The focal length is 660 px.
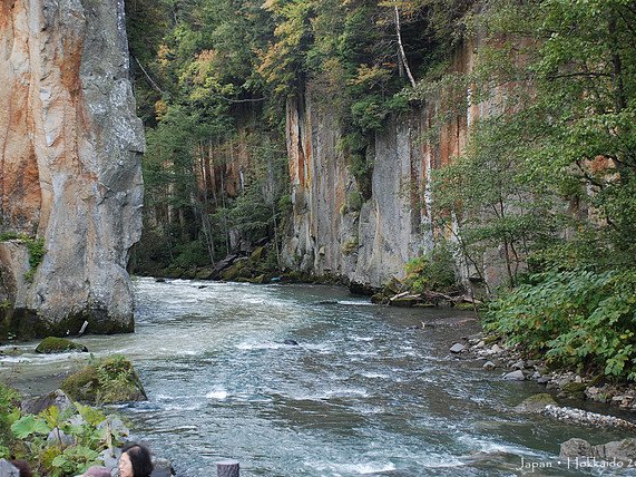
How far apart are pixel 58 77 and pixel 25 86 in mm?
871

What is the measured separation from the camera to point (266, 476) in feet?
22.3

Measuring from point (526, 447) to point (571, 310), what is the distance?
330 cm

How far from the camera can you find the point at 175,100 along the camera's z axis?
45.2m

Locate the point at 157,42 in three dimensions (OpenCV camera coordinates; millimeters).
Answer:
(-6359, -7749, 26079)

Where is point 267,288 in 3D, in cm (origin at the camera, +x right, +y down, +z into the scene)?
(-246, 243, 3234)

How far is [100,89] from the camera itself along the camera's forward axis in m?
18.3

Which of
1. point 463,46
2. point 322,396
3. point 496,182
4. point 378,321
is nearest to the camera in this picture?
point 322,396

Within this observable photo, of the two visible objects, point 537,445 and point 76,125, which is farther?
point 76,125

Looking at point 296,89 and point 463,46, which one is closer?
point 463,46

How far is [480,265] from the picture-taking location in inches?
810

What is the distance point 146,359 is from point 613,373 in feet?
28.1

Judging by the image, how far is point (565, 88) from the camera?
9533mm

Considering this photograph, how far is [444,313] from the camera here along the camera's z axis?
67.7 ft

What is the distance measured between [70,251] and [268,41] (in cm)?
2659

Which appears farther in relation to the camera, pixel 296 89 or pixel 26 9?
pixel 296 89

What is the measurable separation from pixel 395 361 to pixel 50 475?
866 centimetres

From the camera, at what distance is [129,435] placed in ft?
25.3

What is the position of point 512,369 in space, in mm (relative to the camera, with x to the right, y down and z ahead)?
(3510, 2357, 11963)

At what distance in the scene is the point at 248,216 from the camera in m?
42.8

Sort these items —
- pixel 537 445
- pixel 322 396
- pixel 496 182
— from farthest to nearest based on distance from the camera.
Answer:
pixel 496 182, pixel 322 396, pixel 537 445

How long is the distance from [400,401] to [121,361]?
432cm

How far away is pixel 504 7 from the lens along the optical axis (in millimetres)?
13766
